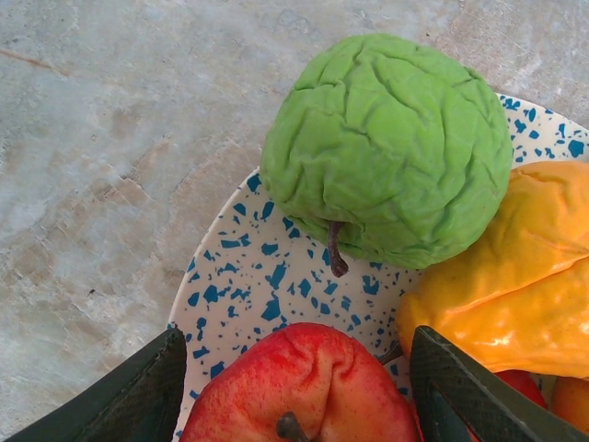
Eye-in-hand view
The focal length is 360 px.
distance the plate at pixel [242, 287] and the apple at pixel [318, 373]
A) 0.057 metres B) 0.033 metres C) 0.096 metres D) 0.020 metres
A
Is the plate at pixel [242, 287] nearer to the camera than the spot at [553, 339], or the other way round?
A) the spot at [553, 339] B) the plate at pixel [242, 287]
A
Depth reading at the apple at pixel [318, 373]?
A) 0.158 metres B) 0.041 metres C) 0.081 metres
C
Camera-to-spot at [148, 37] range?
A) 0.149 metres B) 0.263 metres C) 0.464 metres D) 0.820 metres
A
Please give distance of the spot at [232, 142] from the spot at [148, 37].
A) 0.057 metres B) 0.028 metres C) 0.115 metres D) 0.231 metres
A
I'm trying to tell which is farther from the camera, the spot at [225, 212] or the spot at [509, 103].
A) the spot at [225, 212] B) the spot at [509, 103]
B
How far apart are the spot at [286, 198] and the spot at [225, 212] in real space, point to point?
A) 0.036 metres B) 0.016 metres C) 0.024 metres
A
